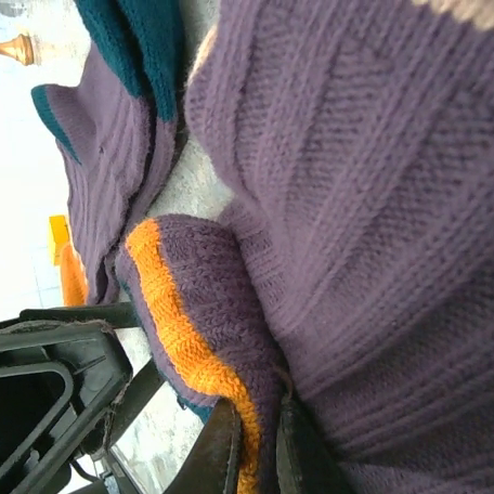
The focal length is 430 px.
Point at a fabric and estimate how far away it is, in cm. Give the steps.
Location: (213, 347)
Endpoints: (172, 384), (273, 343)
Apparent size = √((273 − 172)² + (384 − 343)²) = 109 px
Actual size ≈ 2.4 cm
Distance = focal length × actual size / apparent size = 430 × 2.4 / 109 = 9.5 cm
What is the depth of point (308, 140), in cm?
6.9
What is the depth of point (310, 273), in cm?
7.9
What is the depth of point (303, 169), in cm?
7.3
